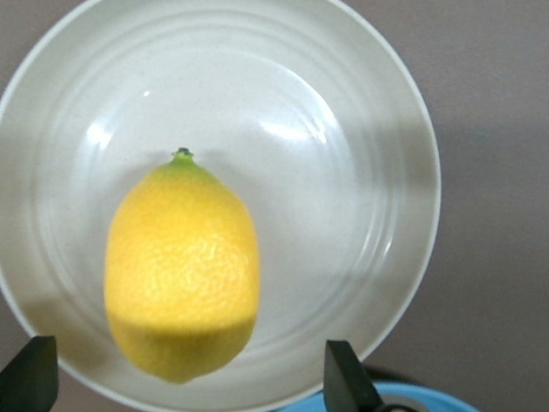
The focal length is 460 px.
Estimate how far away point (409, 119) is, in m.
0.200
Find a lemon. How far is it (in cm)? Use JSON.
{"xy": [182, 260], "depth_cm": 15.6}
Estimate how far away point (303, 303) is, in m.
0.223
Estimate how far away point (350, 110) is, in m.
0.209
